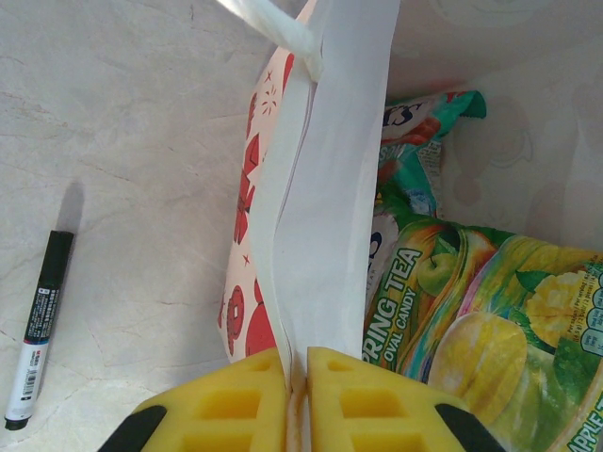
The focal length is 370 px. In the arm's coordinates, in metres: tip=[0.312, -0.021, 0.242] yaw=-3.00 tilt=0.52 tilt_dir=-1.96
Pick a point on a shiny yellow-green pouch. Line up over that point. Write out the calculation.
Shiny yellow-green pouch: pixel (490, 321)
Going straight down, the gripper lands at: (222, 267)
Offset right in the picture ≈ 0.092 m
Offset up in the picture ≈ -0.005 m
Picture right, in the arm's axes = (cos(yaw), sin(yaw)) = (cos(-3.00), sin(-3.00)) = (-0.990, -0.141)
Picture up, in the arm's axes = (-sin(yaw), cos(yaw)) = (0.141, -0.990)
Move = offset right × picture right + offset up × picture up = 0.092 × (-0.990, -0.141) + (-0.005) × (0.141, -0.990) = (-0.092, -0.008) m
New position = tip + move = (0.312, -0.021) + (-0.092, -0.008) = (0.220, -0.029) m
Distance to move = √((-0.092)² + (-0.008)²) = 0.092 m
Lined up already (within 0.02 m)? 0.092 ≥ 0.02, so no
